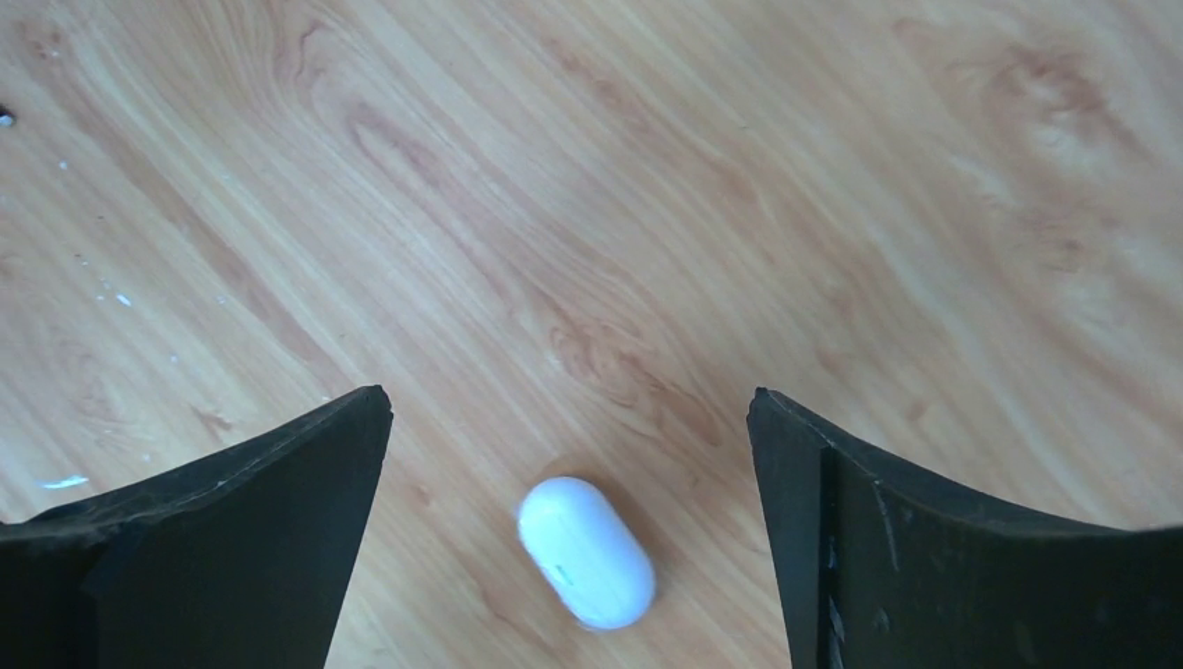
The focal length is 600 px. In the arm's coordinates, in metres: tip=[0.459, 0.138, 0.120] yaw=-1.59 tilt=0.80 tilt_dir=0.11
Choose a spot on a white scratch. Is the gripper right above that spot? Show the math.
White scratch: at (76, 480)
Where the gripper would land: (607, 352)
Offset right in the picture ≈ -0.277 m
Offset up in the picture ≈ -0.070 m
Picture right, in the arm's axes = (cos(yaw), sin(yaw)) = (cos(-1.59), sin(-1.59)) = (-0.019, -1.000)
Picture up, in the arm's axes = (-sin(yaw), cos(yaw)) = (1.000, -0.019)
Move = offset right × picture right + offset up × picture up = -0.277 × (-0.019, -1.000) + (-0.070) × (1.000, -0.019) = (-0.065, 0.278) m
New position = tip + move = (0.459, 0.138) + (-0.065, 0.278) = (0.394, 0.416) m
Distance to move = √((-0.065)² + 0.278²) = 0.285 m
Lined up (within 0.02 m)? 0.285 ≥ 0.02, so no
